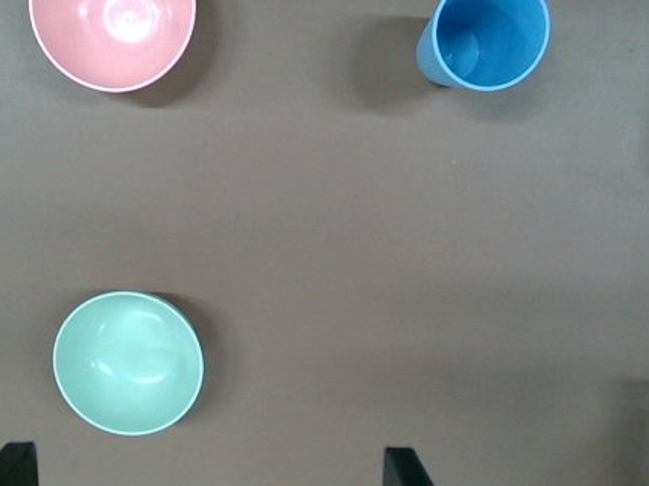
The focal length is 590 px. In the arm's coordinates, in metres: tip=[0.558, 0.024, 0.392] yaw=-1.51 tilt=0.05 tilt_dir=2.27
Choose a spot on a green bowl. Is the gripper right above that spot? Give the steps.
Green bowl: pixel (126, 348)
Going straight down, the gripper lands at: (256, 247)
Gap right in the image ≈ -0.126 m
Gap up in the image ≈ -0.098 m
Image right, in the arm's axes = (cos(yaw), sin(yaw)) = (cos(-1.51), sin(-1.51)) = (0.061, -0.998)
Image up, in the arm's axes = (-sin(yaw), cos(yaw)) = (0.998, 0.061)
Move = gap right · image right + gap up · image up = -0.126 · (0.061, -0.998) + (-0.098) · (0.998, 0.061) = (-0.105, 0.120) m
New position = tip + move = (0.558, 0.024) + (-0.105, 0.120) = (0.453, 0.144) m
Distance to move = √((-0.105)² + 0.120²) = 0.159 m
Lined up (within 0.02 m)? 0.159 ≥ 0.02, so no
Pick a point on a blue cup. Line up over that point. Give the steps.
Blue cup: pixel (488, 29)
Going straight down, the gripper lands at: (256, 247)
Gap right in the image ≈ 0.196 m
Gap up in the image ≈ 0.187 m
Image right, in the arm's axes = (cos(yaw), sin(yaw)) = (cos(-1.51), sin(-1.51)) = (0.061, -0.998)
Image up, in the arm's axes = (-sin(yaw), cos(yaw)) = (0.998, 0.061)
Move = gap right · image right + gap up · image up = 0.196 · (0.061, -0.998) + 0.187 · (0.998, 0.061) = (0.199, -0.184) m
New position = tip + move = (0.558, 0.024) + (0.199, -0.184) = (0.757, -0.160) m
Distance to move = √(0.199² + (-0.184)²) = 0.271 m
Lined up already (within 0.02 m)? 0.271 ≥ 0.02, so no
